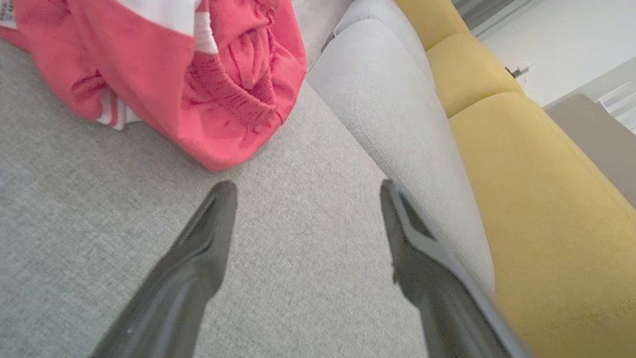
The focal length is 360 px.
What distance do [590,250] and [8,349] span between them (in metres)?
0.99

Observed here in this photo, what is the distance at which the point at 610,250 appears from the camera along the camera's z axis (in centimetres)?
77.1

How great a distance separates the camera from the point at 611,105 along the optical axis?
65.59 inches

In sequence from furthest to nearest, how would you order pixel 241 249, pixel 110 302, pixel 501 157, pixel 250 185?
pixel 501 157 → pixel 250 185 → pixel 241 249 → pixel 110 302

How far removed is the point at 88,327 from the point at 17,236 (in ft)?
0.14

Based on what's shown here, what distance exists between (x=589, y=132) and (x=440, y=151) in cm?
105.7

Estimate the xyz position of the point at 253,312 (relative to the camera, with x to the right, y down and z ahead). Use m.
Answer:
(-0.034, 0.070, 0.190)

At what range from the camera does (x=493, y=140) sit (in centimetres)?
133.4

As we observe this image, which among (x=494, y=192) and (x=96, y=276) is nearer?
(x=96, y=276)

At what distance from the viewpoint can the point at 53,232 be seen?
0.14 meters

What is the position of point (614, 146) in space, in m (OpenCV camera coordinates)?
(1.137, -0.124, 1.365)

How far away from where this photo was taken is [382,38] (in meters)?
1.23

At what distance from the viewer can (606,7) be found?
6.816ft

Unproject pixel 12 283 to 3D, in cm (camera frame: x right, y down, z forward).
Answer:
(-10.9, 3.8, 12.2)

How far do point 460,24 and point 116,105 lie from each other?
2.93 m

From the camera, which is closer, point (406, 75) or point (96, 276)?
point (96, 276)

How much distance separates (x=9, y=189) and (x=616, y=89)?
2.15 meters

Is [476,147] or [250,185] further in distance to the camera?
[476,147]

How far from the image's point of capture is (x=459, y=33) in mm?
2565

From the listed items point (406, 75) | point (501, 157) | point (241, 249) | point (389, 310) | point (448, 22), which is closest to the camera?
point (241, 249)

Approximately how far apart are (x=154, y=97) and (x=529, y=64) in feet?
8.43

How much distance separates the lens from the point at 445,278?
0.242 feet

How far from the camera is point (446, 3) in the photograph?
8.500 feet
